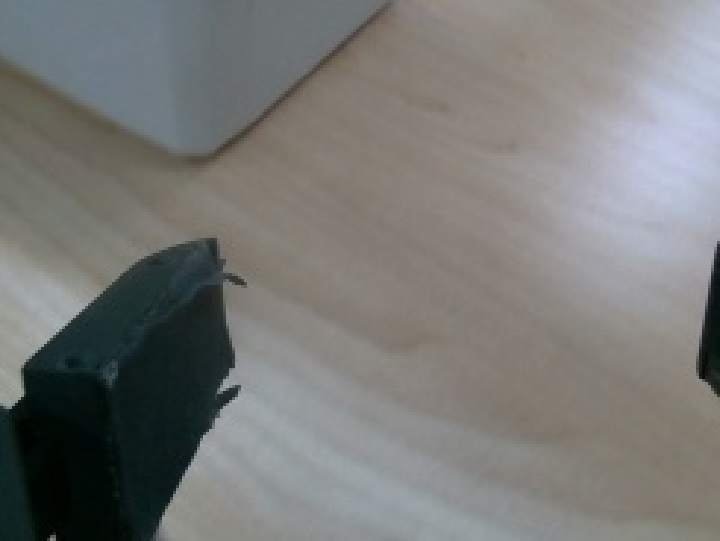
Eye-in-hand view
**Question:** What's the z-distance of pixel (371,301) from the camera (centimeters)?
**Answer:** I'd estimate 20.8cm.

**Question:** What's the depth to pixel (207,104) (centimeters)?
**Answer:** It's about 20.0cm away.

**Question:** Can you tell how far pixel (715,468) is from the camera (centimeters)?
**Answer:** 19.1cm.

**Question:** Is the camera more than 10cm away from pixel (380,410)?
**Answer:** yes

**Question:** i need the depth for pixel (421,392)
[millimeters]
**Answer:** I'd say 193mm.

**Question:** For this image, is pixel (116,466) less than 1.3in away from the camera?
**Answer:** no

